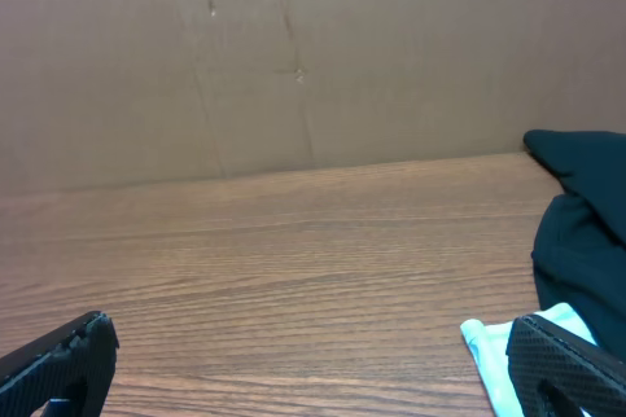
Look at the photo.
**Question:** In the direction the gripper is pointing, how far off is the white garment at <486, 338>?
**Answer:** About 0.158m

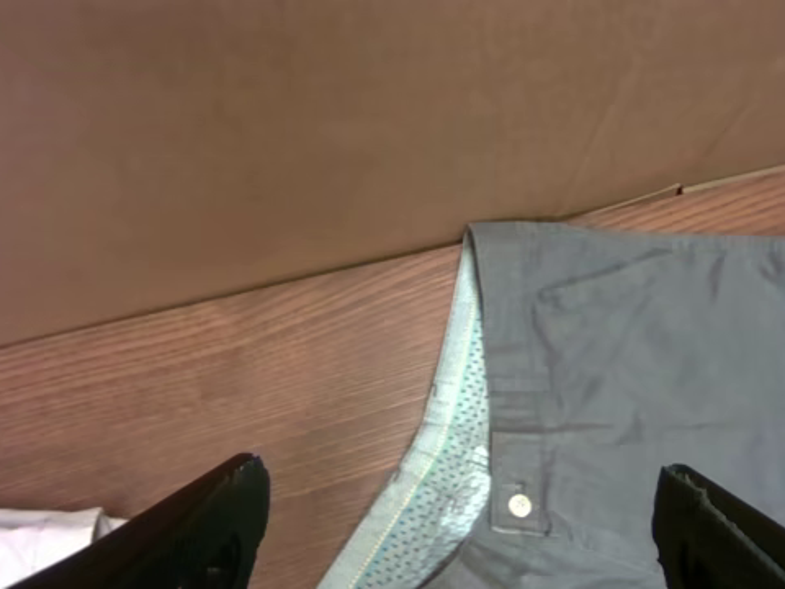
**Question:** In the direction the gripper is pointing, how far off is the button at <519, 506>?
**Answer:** About 0.209m

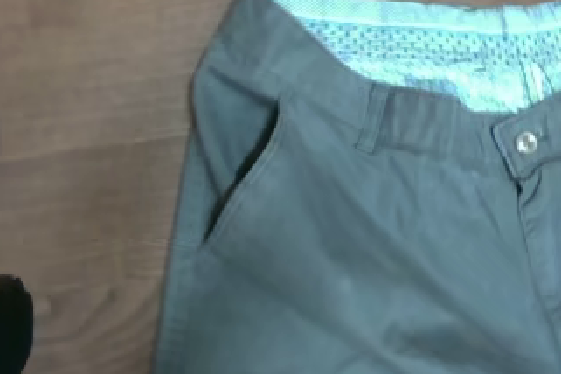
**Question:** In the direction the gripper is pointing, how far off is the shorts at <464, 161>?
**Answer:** About 0.268m

